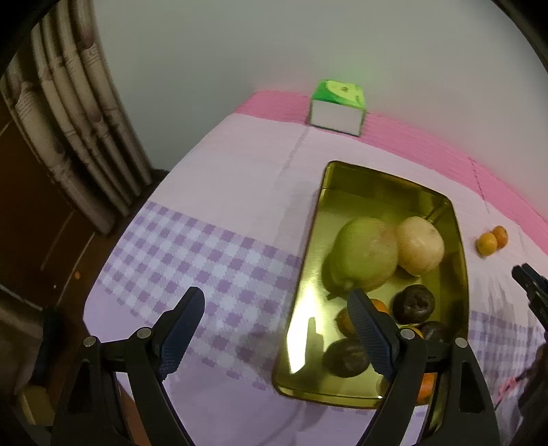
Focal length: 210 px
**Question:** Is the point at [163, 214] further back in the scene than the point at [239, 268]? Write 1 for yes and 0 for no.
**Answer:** 1

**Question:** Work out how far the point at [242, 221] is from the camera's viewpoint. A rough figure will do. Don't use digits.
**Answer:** Twenty-four centimetres.

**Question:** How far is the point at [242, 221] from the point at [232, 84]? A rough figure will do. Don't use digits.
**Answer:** Forty-three centimetres.

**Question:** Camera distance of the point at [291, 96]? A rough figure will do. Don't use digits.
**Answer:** Forty-one centimetres.

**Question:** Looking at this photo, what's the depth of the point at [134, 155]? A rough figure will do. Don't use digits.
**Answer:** Seventy-eight centimetres.

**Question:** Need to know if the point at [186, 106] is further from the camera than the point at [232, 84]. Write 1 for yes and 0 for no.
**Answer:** 1

